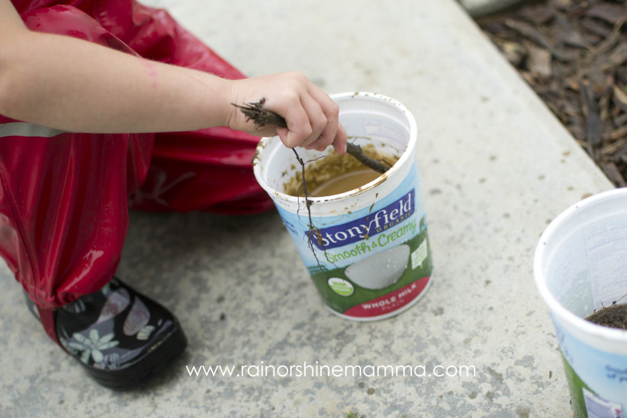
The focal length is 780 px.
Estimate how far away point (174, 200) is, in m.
0.689
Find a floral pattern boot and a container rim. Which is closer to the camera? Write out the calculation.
Floral pattern boot: at (119, 334), depth ≈ 59.2 cm
Container rim: at (363, 187), depth ≈ 50.4 cm
Compare the depths: 50.4 < 59.2
Closer to the camera: container rim
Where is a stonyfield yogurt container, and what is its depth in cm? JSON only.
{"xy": [360, 216], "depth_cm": 51.9}
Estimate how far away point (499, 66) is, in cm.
77.0
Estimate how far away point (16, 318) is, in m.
0.662
